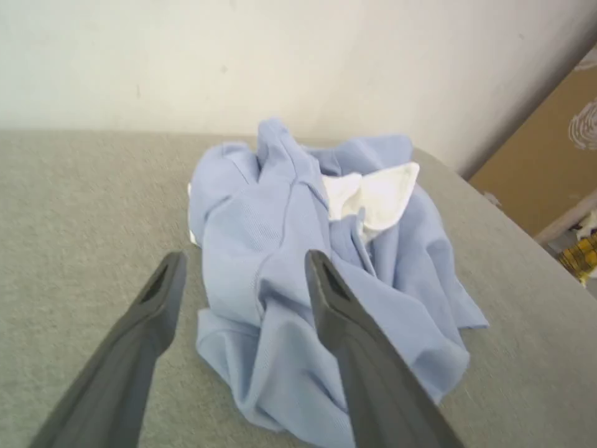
Give me the depth of the spot at pixel column 48, row 329. In centimetres, please. Answer: around 15.3 centimeters
Give me the depth of the spot at pixel column 318, row 219. In centimetres, please. Answer: around 19.9 centimeters
Give me the depth of the spot at pixel column 237, row 403. In centimetres, please. Answer: around 15.4 centimeters
Give me the depth of the spot at pixel column 134, row 283. In centimetres, please. Answer: around 19.3 centimeters
Give me the depth of the spot at pixel column 265, row 185. In centimetres, please. Answer: around 20.6 centimeters
Give me the depth of the spot at pixel column 32, row 62. In centimetres, please. Answer: around 32.6 centimeters
Quick one: depth of the spot at pixel column 149, row 317? In centimetres, please. Answer: around 7.2 centimeters
Distance, the spot at pixel column 134, row 283 to the spot at pixel column 149, row 317? In centimetres, please. Answer: around 14.2 centimeters
